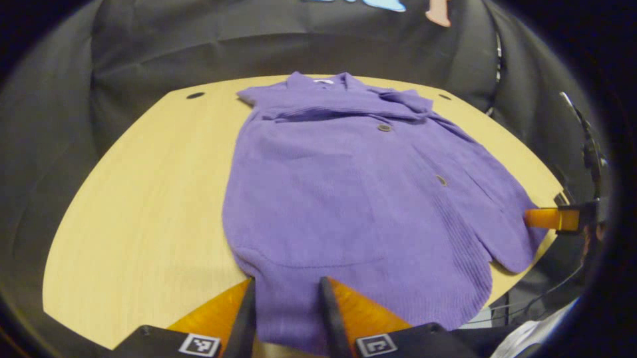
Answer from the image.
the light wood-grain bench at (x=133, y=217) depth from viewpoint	0.18 m.
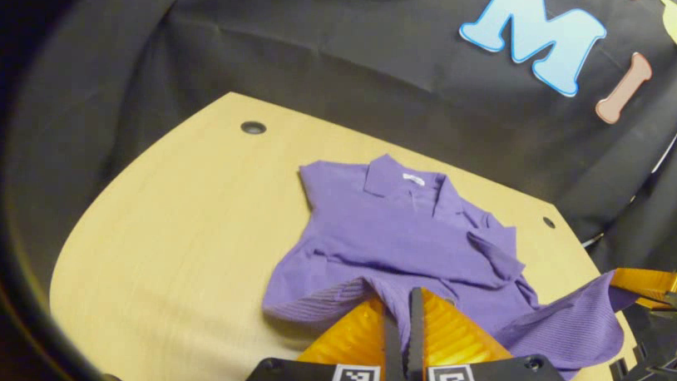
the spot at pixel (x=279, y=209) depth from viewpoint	0.43 m.
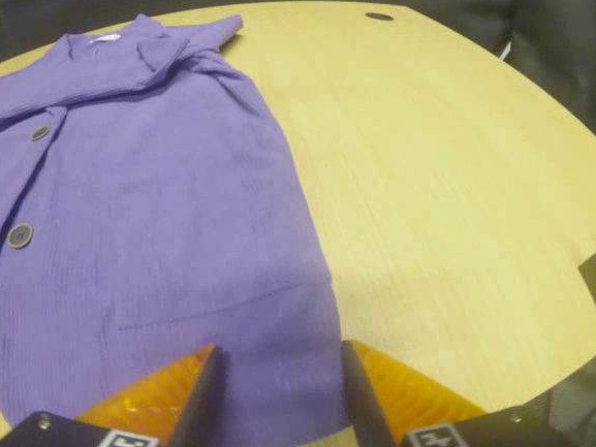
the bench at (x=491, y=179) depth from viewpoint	0.23 m.
